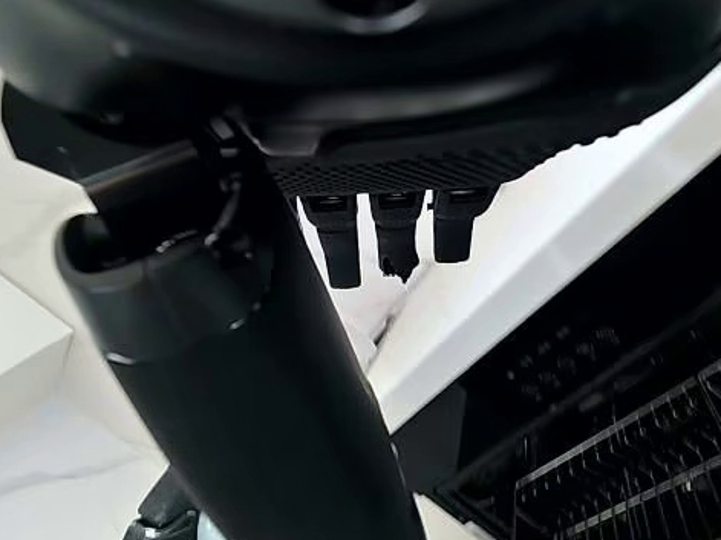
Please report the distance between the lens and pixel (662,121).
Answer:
37.3 cm
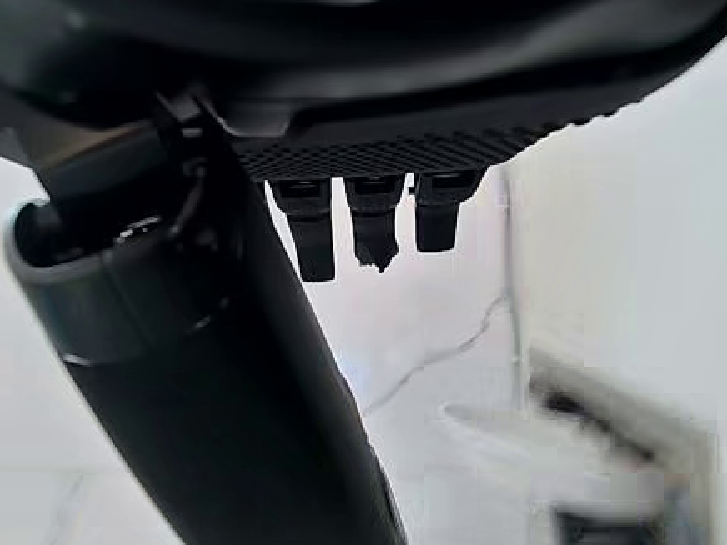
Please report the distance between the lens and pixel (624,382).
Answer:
34.3 cm
